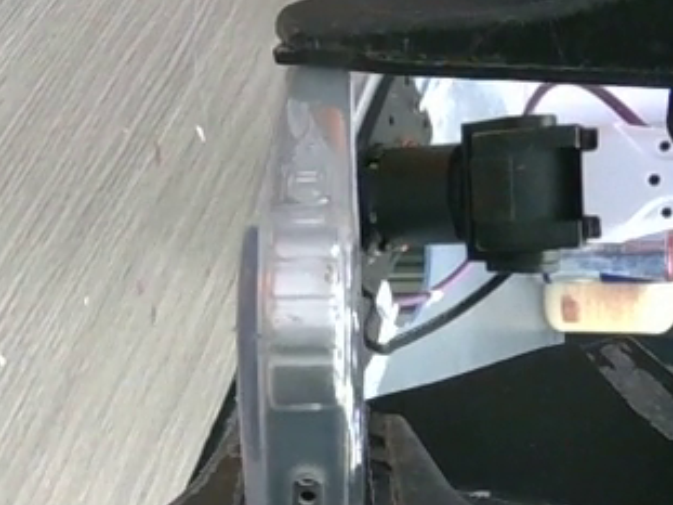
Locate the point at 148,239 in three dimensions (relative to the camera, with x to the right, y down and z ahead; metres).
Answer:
(-0.085, -0.005, 0.422)

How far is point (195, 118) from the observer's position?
0.454m

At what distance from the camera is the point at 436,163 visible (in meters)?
0.557

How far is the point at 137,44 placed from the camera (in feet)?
1.371

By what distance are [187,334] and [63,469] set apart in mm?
96

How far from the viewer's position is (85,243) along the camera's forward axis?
387 mm

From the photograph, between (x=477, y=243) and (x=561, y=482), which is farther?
(x=477, y=243)

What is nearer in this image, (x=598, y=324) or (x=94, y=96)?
(x=94, y=96)

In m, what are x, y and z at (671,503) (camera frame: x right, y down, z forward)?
(0.056, 0.042, 0.153)

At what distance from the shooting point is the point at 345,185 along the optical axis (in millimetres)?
107

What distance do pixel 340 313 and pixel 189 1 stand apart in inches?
15.28

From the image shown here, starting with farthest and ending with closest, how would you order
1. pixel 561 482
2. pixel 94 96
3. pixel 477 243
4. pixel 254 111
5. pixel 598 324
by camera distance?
1. pixel 598 324
2. pixel 477 243
3. pixel 254 111
4. pixel 94 96
5. pixel 561 482

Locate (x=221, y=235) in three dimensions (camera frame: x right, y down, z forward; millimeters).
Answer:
(-57, -8, 471)

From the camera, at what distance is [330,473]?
8.8 cm

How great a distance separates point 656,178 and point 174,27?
257mm

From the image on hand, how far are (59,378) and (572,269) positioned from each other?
628mm

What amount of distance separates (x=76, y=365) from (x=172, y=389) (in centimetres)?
6.4

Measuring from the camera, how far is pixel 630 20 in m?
0.120

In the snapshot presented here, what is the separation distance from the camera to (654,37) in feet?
0.392

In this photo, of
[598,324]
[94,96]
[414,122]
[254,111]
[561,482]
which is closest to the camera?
[561,482]

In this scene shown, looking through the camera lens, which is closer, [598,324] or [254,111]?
[254,111]

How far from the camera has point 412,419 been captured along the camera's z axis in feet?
0.552
